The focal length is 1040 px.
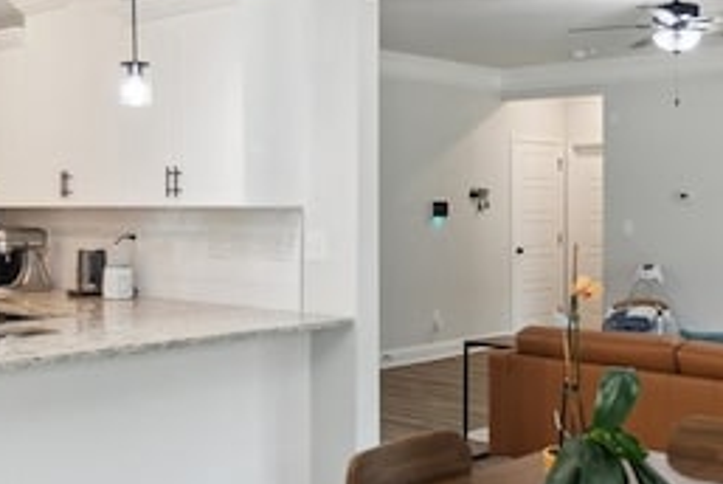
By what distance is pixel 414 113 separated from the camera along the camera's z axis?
361 inches

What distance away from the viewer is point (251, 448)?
14.2ft

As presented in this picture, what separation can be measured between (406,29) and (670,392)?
4.26 metres

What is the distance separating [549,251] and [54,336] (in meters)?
7.79

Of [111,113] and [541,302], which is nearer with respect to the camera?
[111,113]

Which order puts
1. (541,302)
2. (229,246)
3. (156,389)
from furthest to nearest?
(541,302)
(229,246)
(156,389)

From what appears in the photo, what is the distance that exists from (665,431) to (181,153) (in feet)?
7.82

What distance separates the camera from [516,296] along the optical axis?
1040 cm

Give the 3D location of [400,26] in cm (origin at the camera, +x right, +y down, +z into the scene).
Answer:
(30, -155, 769)

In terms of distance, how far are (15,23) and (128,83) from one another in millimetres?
2717

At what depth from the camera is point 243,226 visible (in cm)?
484

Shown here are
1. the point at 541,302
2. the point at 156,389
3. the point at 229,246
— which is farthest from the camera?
the point at 541,302

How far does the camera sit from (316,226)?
4.49 meters

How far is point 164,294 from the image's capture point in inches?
208

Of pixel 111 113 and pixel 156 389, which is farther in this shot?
pixel 111 113

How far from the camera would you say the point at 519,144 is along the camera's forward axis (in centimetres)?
1042

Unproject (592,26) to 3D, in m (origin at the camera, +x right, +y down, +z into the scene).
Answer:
(1.67, -1.54, 7.47)

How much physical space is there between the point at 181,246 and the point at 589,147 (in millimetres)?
7080

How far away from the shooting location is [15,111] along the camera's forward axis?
18.3ft

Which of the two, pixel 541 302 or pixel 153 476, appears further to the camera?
pixel 541 302

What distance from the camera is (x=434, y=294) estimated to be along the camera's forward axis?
9450 mm

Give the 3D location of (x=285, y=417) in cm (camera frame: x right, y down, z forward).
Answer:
(-31, 75, 444)

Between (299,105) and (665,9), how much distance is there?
8.50 feet
